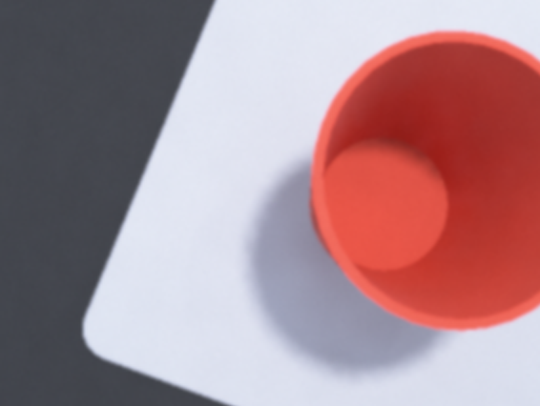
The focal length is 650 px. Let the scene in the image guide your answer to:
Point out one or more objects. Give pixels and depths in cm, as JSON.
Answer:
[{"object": "cup", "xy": [454, 179], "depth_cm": 24.4}]

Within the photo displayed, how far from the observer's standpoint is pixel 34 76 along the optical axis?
0.810ft

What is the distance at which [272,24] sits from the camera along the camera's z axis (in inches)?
10.06

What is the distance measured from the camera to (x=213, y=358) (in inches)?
9.51

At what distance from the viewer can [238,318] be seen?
244mm

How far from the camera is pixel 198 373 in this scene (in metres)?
0.240

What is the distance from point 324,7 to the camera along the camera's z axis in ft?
0.847

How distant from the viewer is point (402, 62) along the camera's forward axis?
18.4cm
